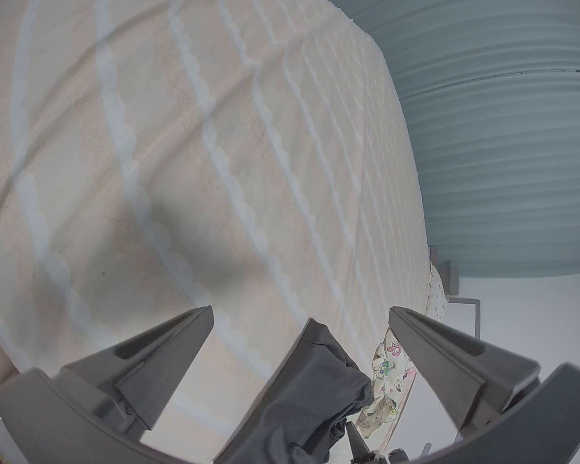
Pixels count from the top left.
Prompt: What's the distance from my viewpoint to point x=238, y=84?
Response: Maybe 0.161 m.

Prompt: What's the distance from my viewpoint to point x=179, y=94?
Response: Maybe 0.122 m.

Prompt: What's the distance from my viewpoint to point x=304, y=274?
Response: Maybe 0.235 m.

Prompt: What's the distance from my viewpoint to point x=355, y=166?
Response: Maybe 0.333 m.

